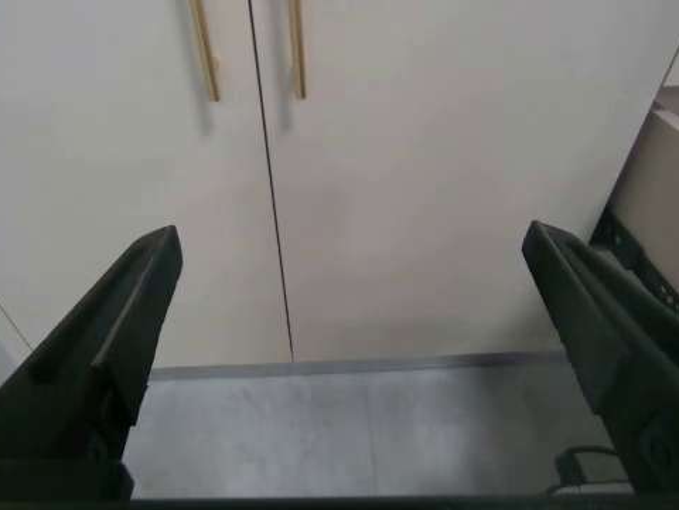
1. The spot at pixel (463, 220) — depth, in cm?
56.7 cm
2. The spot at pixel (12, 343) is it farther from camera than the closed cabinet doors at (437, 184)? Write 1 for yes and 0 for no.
1
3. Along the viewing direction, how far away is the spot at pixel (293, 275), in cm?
60.4 cm
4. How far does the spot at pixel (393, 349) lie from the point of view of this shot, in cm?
73.0 cm
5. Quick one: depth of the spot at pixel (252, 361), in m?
0.720 m
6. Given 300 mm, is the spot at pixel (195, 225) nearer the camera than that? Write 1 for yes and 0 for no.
0
